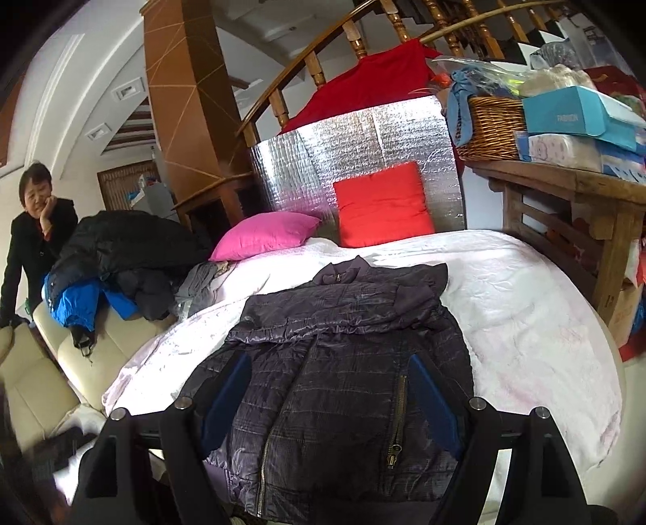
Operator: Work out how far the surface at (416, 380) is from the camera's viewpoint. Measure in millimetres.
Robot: 102 mm
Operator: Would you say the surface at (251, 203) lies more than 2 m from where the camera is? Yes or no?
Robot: no
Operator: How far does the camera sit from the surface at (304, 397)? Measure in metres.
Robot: 0.339 m
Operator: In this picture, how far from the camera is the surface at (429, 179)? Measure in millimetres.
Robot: 1021 mm
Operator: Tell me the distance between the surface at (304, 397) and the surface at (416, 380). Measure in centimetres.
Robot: 27.7 cm
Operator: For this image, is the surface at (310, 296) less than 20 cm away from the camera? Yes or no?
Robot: no
